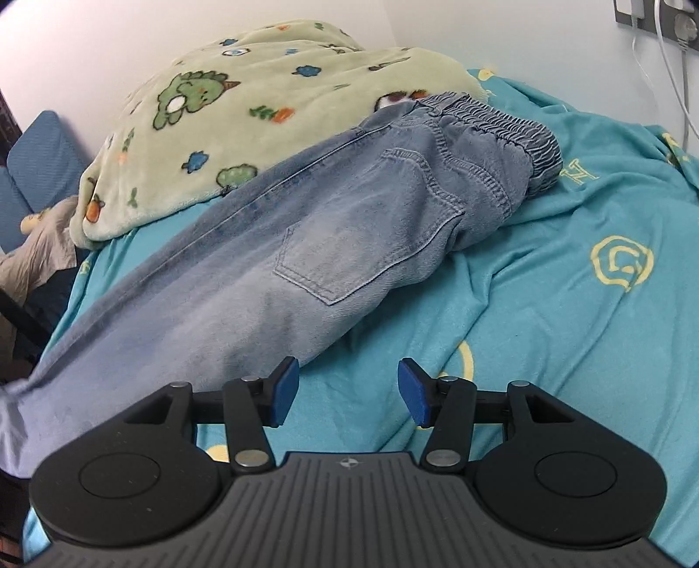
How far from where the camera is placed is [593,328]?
17.1 cm

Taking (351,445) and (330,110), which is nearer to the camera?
(351,445)

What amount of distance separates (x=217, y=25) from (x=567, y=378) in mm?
1229

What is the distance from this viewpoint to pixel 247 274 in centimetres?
28.0

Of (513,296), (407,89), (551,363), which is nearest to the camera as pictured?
(551,363)

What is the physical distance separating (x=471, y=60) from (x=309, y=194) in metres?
0.632

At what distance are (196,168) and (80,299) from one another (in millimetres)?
347

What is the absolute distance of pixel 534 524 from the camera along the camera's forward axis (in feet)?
0.116

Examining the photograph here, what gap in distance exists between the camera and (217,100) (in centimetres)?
50.1

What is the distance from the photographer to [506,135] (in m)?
0.244

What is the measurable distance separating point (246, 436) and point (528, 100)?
24.39 inches

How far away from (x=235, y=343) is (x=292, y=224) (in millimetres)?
148

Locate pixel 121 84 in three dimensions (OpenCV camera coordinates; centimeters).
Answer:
(-80.8, -70.6, 76.0)

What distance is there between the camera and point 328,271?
0.237 meters

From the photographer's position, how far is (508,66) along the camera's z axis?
51.0cm

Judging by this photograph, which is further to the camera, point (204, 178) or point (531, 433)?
point (204, 178)

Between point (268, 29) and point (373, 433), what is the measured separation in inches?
40.93

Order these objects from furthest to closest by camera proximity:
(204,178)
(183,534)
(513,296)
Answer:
(204,178)
(513,296)
(183,534)

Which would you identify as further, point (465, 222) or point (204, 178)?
point (204, 178)

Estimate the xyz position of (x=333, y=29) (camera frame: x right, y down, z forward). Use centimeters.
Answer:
(-6.0, -80.7, 79.3)

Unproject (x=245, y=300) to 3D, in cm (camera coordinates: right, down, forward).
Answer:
(-8.2, 1.2, 24.2)

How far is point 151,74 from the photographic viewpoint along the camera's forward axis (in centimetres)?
78.3

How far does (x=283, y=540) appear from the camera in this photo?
37 millimetres
